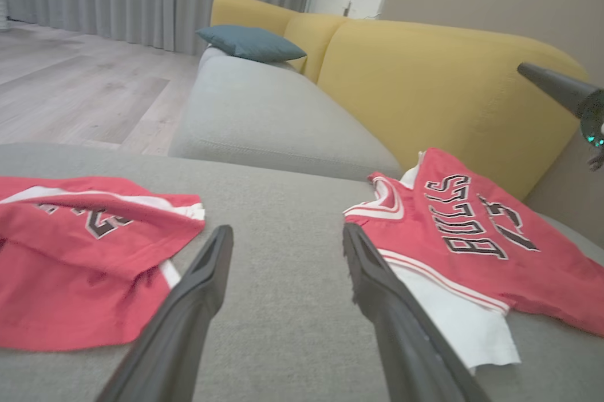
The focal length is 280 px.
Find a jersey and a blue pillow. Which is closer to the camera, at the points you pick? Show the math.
Jersey: at (48, 274), depth ≈ 17.5 cm
Blue pillow: at (252, 43), depth ≈ 146.6 cm
Compare the depths: 17.5 < 146.6
Closer: jersey
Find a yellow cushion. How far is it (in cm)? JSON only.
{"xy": [425, 79], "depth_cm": 72.7}
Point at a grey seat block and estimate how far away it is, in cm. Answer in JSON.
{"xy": [261, 119], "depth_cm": 64.5}
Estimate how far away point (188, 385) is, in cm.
6.5
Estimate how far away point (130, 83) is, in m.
1.79
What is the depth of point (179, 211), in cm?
27.0
